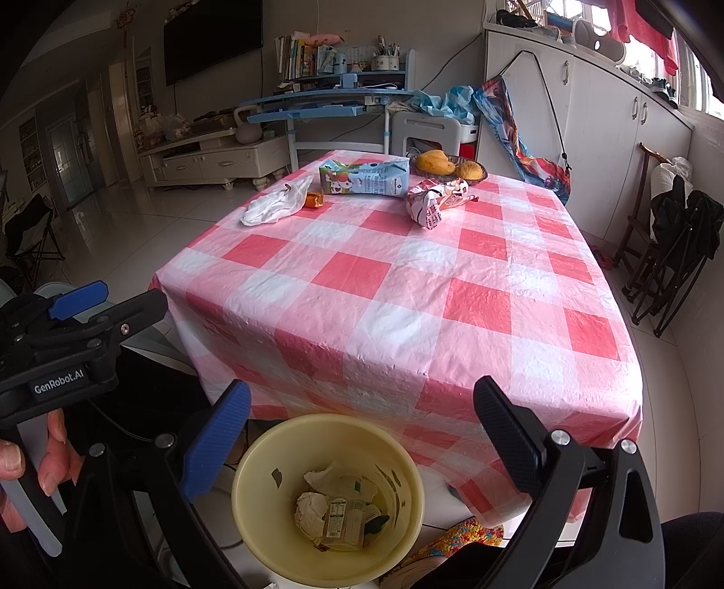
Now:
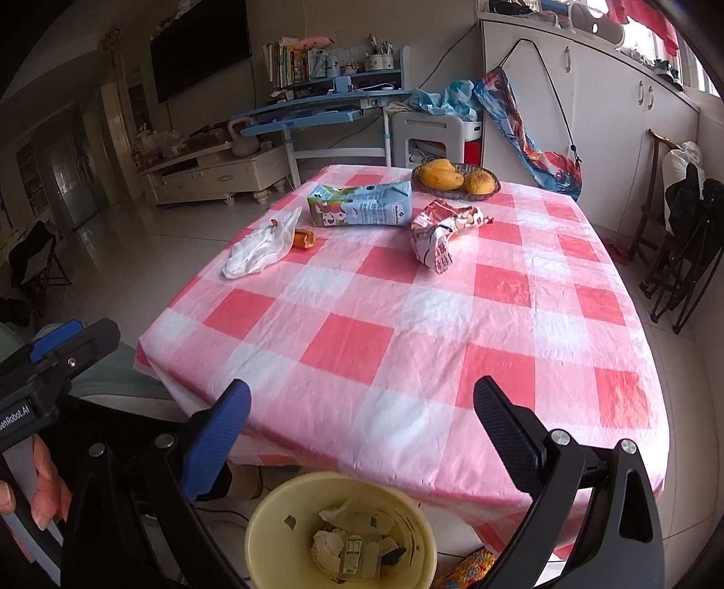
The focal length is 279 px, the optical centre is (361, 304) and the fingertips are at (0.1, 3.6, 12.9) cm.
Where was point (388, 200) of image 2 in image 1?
[389, 174]
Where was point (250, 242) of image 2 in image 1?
[266, 200]
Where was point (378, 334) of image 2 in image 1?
[378, 267]
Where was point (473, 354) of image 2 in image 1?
[457, 285]
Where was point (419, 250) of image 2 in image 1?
[413, 211]
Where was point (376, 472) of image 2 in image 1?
[377, 363]
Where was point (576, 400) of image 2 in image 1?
[547, 327]
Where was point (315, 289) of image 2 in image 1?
[324, 235]
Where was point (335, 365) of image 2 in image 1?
[341, 285]
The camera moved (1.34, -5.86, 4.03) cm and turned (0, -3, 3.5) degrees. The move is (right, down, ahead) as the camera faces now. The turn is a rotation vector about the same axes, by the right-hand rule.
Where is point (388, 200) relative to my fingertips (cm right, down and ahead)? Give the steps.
In image 1: (389, 174)
Lens distortion: too large to triangulate
Depth by eye ≈ 30.4 cm
Right of the camera ≈ 3.1 cm
Down from the camera ≈ -11.9 cm
Offset = (right, down, depth) − fingertips = (3.1, -11.9, 30.4) − (0.1, 3.6, 12.9) = (3.0, -15.5, 17.5) cm
If I closed now, would that point be between the fingertips? no
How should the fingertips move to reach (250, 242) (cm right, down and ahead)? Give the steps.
In image 1: (266, 200)
Lens distortion: too large to triangulate
Depth by eye ≈ 30.9 cm
Right of the camera ≈ -13.3 cm
Down from the camera ≈ -7.4 cm
Offset = (right, down, depth) − fingertips = (-13.3, -7.4, 30.9) − (0.1, 3.6, 12.9) = (-13.4, -11.0, 18.0) cm
If I closed now, would that point be between the fingertips? no
